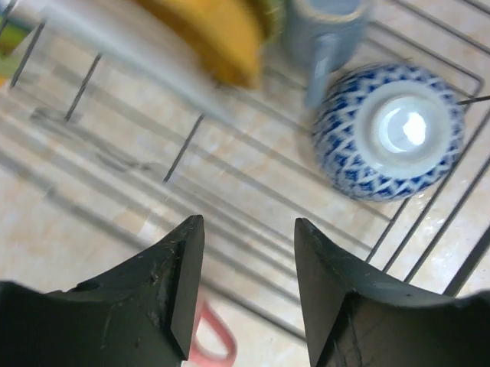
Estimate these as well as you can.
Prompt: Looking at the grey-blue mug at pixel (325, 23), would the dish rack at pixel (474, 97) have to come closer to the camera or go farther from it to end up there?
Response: Closer.

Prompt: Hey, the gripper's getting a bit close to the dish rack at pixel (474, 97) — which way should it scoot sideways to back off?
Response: Left.

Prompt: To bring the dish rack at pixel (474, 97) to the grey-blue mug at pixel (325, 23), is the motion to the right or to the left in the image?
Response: Left.

